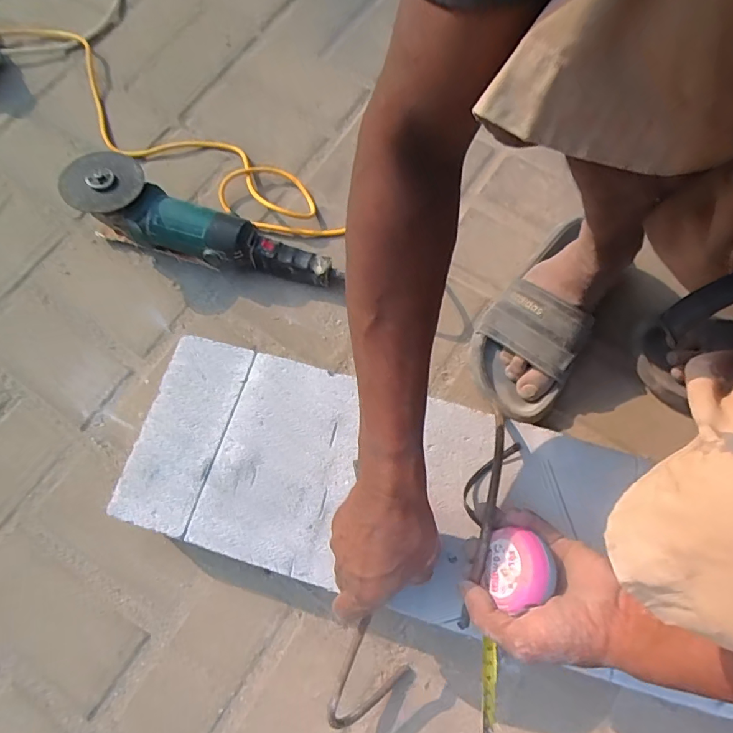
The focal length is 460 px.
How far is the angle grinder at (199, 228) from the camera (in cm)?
58.8
